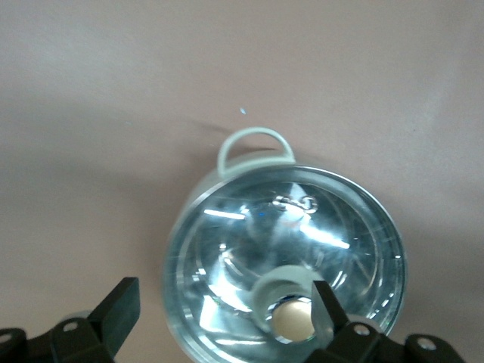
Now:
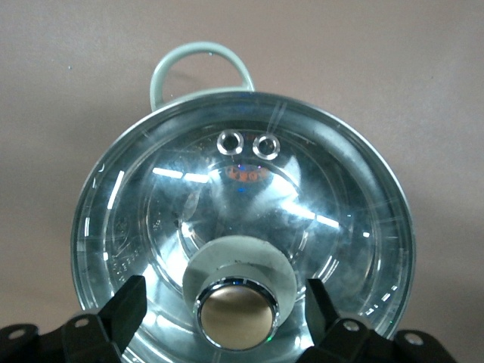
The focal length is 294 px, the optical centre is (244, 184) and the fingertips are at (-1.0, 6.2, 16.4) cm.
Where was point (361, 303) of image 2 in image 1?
[368, 309]
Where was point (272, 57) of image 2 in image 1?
[293, 115]
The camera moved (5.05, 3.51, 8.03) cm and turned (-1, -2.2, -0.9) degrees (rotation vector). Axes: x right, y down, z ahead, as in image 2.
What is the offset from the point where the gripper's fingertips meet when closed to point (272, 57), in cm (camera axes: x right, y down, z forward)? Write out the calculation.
Same point in image 1: (293, 115)
Lens distortion: small
Corrected for the turn = (293, 115) rotated by (1, 2.2, 0.9) degrees = (306, 110)
Disparity in y = 110 - 57 = 53 px
Pixels from centre = 110 - 184 = -74 px
Depth = (focal length · move down - pixels from centre · move ahead) / disparity = (294 · 3.51 - (-74) · 8.03) / 53 = (1031.94 - (-594.22)) / 53 = 1626.16 / 53 = 30.7 cm
Right of the camera ≈ 3.0 cm
Down from the camera ≈ -13.4 cm
Offset = (right, down, depth) - fingertips = (3.0, -13.4, 30.7) - (-1.0, 6.2, 16.4) = (4.0, -19.6, 14.3) cm
Between the fingers? no
